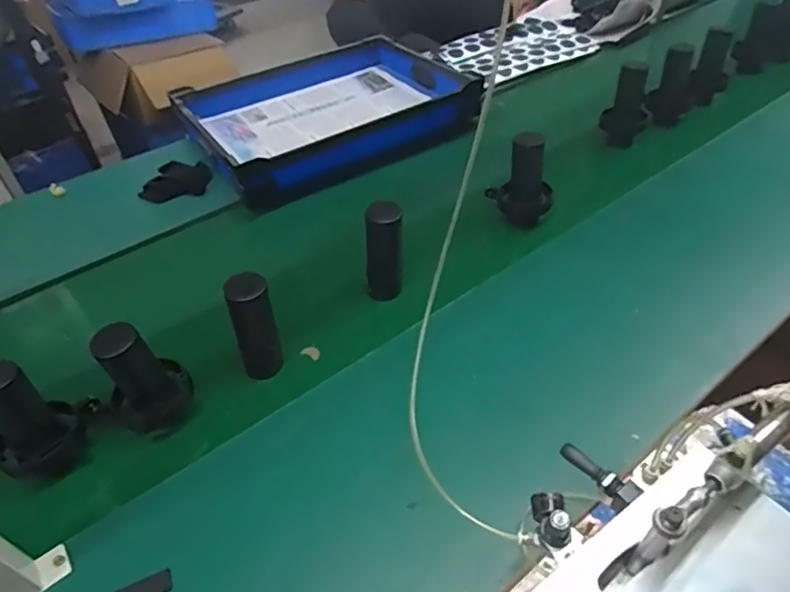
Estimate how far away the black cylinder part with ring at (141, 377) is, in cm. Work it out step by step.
Edge pixels: (89, 342), (183, 419)
Real size ≈ 15.8 cm
Size in the image = √((183 − 89)² + (419 − 342)²) = 122 px
Focal length ≈ 550 px
Distance from the camera = focal length × real size / size in the image = 550 × 15.8 / 122 = 71.2 cm
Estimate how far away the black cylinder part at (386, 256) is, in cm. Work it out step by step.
Edge pixels: (383, 200), (383, 301)
Real size ≈ 15.9 cm
Size in the image = 301 − 200 = 101 px
Distance from the camera = focal length × real size / size in the image = 550 × 15.9 / 101 = 86.6 cm
